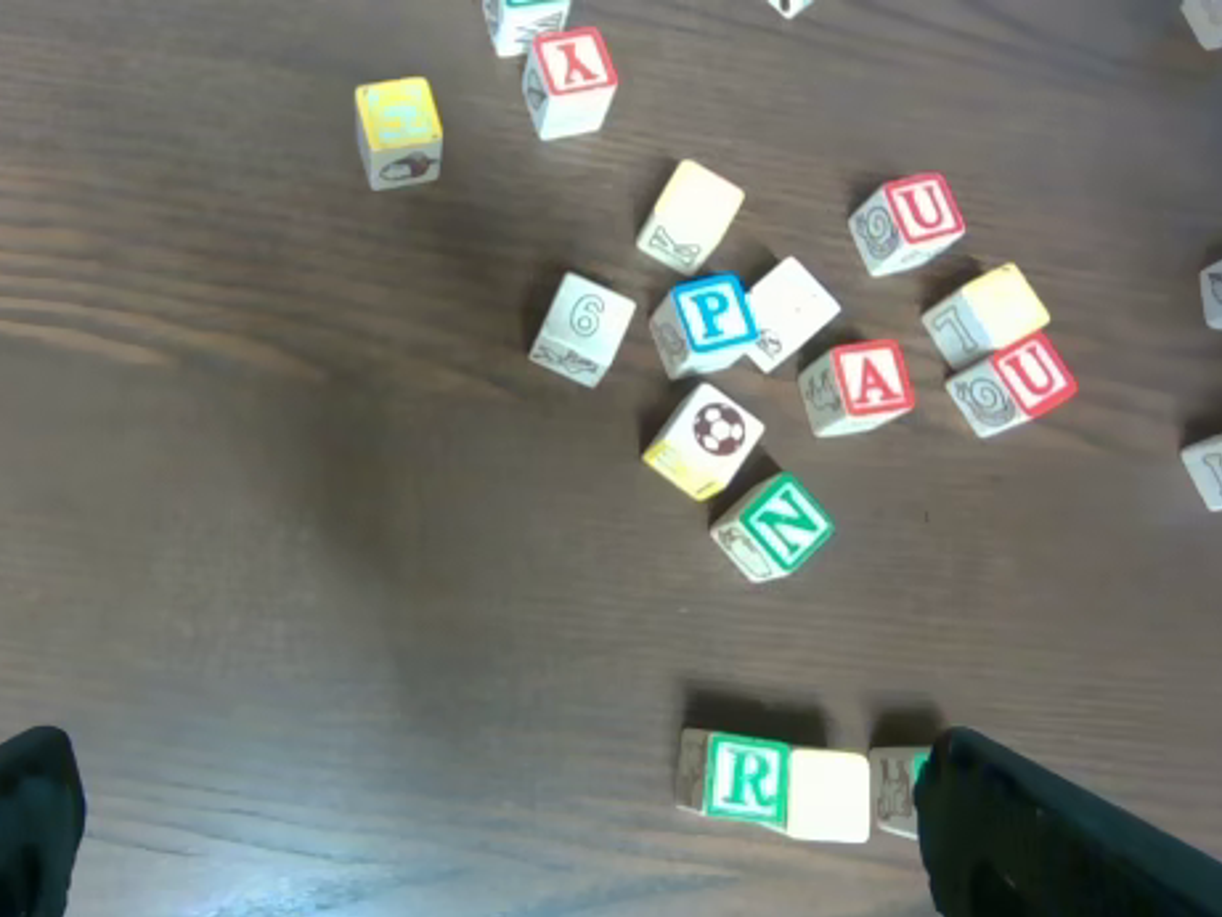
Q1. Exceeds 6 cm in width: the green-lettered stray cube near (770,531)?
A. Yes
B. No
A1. B

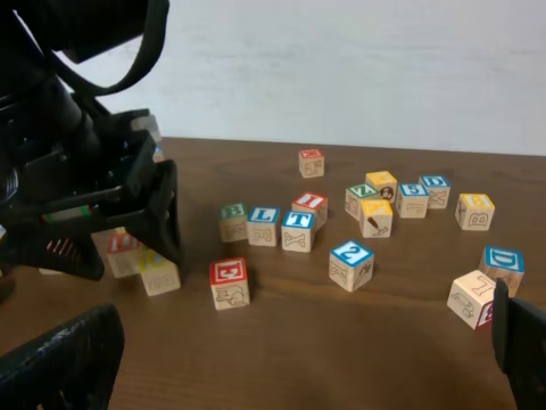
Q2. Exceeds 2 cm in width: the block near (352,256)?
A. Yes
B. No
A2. A

